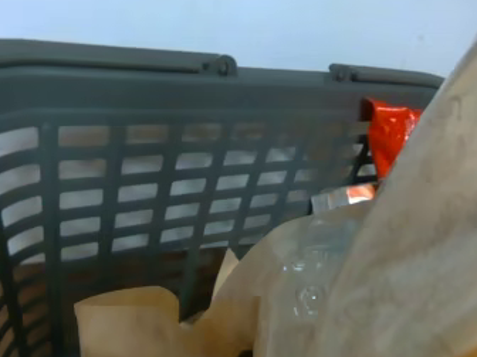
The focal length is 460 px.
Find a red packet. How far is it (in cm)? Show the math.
Position in the image: (393, 121)
Edge pixels: (381, 178), (395, 107)
Size in the image = sqrt((395 - 381)^2 + (178 - 107)^2) = 72 px
Real size: about 5.5 cm
Depth = focal length * real size / size in the image = 460 * 5.5 / 72 = 35.1 cm
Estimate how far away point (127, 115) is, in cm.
26.0
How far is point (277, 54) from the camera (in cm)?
39.6
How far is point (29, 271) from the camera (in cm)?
28.7
